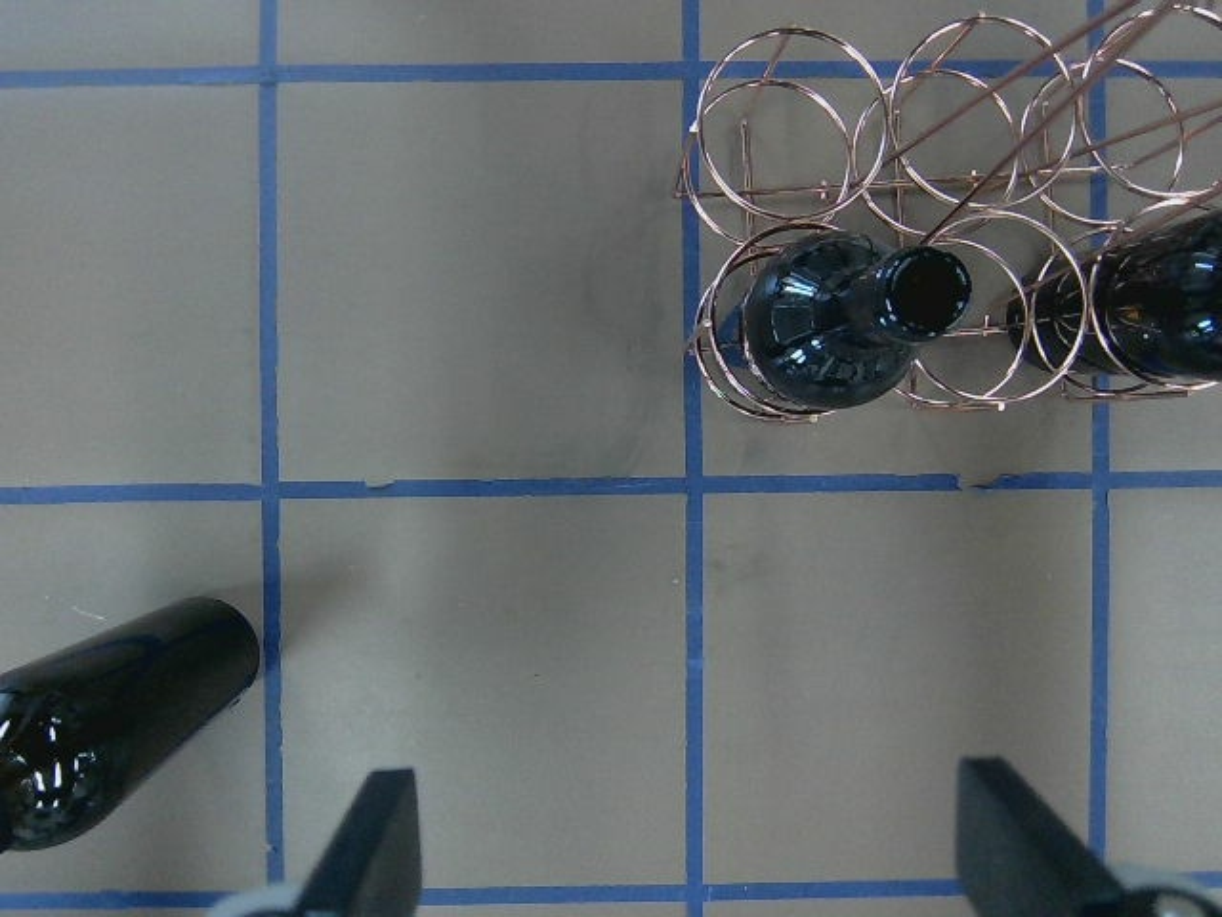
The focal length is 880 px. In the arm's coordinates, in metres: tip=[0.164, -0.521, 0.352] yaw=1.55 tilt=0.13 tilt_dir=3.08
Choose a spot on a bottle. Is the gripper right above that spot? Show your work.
Bottle: pixel (100, 711)
Going straight down, the gripper lands at: (636, 580)
Error right in the picture ≈ -0.217 m
Error up in the picture ≈ -0.032 m
Picture right, in the arm's axes = (cos(yaw), sin(yaw)) = (cos(1.55), sin(1.55)) = (0.021, 1.000)
Picture up, in the arm's axes = (-sin(yaw), cos(yaw)) = (-1.000, 0.021)
Move = error right × picture right + error up × picture up = -0.217 × (0.021, 1.000) + (-0.032) × (-1.000, 0.021) = (0.027, -0.218) m
Goal = tip + move = (0.164, -0.521) + (0.027, -0.218) = (0.191, -0.739) m
Distance to move = √(0.027² + (-0.218)²) = 0.220 m
Lined up (within 0.02 m)? 0.220 ≥ 0.02, so no
